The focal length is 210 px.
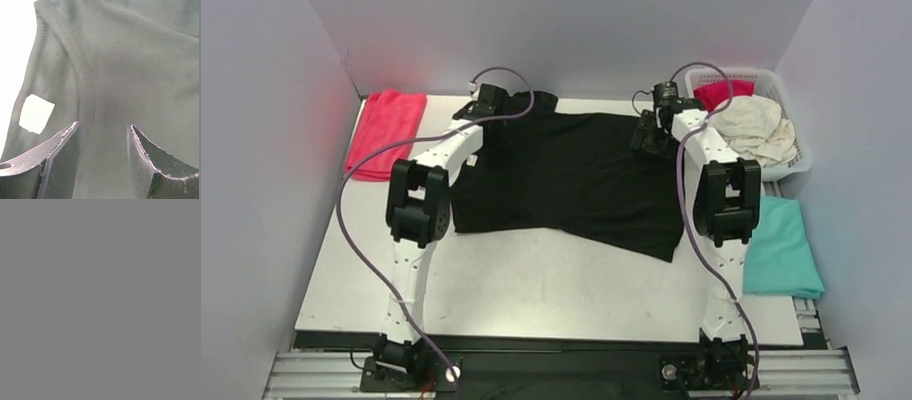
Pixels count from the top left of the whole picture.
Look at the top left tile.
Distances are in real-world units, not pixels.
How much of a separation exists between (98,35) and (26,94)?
0.097 meters

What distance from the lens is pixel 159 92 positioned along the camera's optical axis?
228 mm

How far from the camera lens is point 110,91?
0.225 meters

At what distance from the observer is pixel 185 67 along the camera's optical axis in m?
0.227

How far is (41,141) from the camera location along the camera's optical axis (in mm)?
226

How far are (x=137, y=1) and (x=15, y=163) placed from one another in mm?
201

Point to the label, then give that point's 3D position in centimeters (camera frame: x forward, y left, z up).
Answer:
(36, 113), at (22.2, 6.6, -1.5)

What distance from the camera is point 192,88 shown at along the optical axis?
0.752ft

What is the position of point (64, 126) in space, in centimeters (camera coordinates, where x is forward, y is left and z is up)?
(22.6, 3.7, -2.9)

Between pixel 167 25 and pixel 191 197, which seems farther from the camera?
pixel 167 25

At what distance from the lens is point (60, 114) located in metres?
0.224

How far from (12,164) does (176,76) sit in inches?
7.74

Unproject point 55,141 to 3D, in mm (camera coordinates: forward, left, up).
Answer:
(106, 22, -21)

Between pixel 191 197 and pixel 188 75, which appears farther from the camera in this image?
pixel 188 75

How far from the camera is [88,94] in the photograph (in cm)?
22.4

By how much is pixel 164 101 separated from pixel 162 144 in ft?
0.162

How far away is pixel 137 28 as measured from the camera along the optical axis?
220 millimetres

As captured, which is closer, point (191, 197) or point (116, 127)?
point (191, 197)
